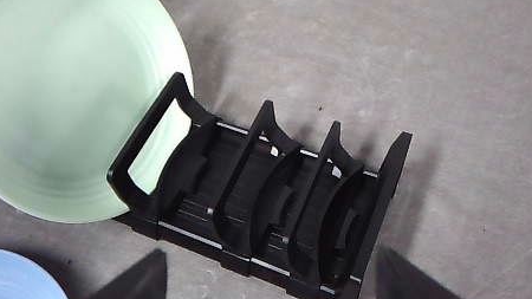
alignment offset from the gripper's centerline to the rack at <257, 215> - Left: 0.9 centimetres, down: 13.2 centimetres.
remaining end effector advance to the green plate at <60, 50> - 30.1 centimetres.
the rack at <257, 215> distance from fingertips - 28.9 centimetres.
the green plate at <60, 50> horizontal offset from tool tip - Left: 15.9 centimetres.
